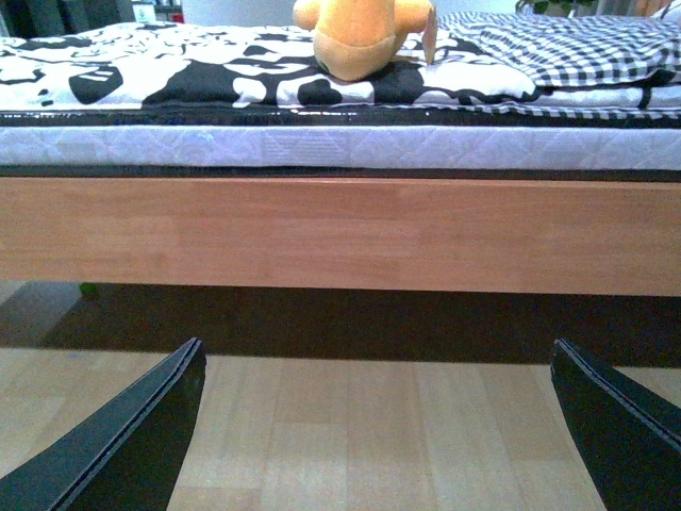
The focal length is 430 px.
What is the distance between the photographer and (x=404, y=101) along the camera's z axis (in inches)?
20.88

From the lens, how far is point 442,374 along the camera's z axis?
31.26 inches

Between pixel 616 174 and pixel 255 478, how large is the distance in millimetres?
641

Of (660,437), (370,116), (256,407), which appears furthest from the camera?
(256,407)

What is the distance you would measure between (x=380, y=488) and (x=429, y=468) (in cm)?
8.1

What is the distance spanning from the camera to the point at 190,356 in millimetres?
90

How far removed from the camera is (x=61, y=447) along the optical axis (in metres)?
0.064

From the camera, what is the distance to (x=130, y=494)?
68 mm

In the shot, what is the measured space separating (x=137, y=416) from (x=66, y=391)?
860mm

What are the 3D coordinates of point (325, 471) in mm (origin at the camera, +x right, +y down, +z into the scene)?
(-23, 316, 631)

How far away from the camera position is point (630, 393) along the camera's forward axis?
0.077 meters

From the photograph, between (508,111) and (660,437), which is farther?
(508,111)

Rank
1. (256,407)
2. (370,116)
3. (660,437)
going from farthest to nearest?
(256,407), (370,116), (660,437)

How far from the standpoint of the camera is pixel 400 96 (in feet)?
1.730

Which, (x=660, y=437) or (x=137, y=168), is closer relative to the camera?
(x=660, y=437)

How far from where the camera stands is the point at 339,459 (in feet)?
2.127

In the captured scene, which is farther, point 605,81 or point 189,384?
point 605,81

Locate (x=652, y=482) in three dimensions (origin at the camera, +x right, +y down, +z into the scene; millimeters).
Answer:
(52, 37, 70)

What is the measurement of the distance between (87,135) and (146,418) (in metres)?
0.559

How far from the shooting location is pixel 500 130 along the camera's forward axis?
0.498 m

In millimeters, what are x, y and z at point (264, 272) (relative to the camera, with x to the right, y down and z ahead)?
(-104, 16, 579)

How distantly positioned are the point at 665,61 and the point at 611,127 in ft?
0.455

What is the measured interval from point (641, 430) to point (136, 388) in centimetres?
9.0
